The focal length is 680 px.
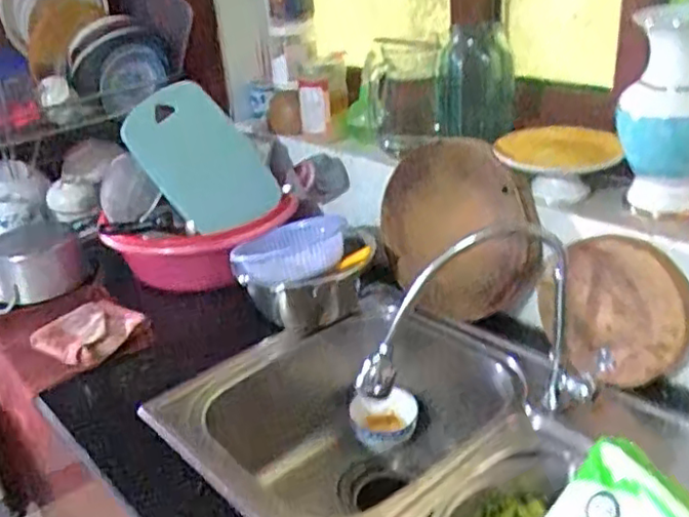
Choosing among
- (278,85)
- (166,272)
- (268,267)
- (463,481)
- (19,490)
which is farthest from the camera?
(19,490)

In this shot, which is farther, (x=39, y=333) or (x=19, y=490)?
(x=19, y=490)

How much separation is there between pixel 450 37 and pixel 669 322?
49.2 centimetres

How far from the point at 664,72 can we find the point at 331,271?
19.60 inches

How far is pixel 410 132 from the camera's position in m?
1.218

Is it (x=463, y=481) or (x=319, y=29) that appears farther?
(x=319, y=29)

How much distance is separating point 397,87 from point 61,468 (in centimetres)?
132.7

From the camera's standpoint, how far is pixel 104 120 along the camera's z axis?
1421 millimetres

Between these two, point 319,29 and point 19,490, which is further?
point 19,490

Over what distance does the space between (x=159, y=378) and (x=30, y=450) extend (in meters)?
0.869

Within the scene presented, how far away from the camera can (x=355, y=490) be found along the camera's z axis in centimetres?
112.4

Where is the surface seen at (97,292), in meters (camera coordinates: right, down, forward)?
(-0.459, 0.064, 1.242)

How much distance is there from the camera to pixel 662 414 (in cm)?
86.1

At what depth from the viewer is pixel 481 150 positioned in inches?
36.81

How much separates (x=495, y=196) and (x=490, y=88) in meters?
0.162

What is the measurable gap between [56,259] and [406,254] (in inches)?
25.29

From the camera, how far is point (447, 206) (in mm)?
1021

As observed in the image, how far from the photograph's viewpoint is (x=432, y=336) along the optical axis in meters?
1.064

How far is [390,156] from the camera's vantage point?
3.695 feet

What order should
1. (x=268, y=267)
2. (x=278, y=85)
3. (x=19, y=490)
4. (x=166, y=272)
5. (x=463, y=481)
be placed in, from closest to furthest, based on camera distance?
(x=463, y=481), (x=268, y=267), (x=166, y=272), (x=278, y=85), (x=19, y=490)

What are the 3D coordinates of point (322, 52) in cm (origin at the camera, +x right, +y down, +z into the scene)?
(-4.2, -38.8, 127.9)

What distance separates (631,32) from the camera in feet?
2.810

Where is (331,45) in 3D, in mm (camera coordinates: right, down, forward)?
(-24, -399, 1272)
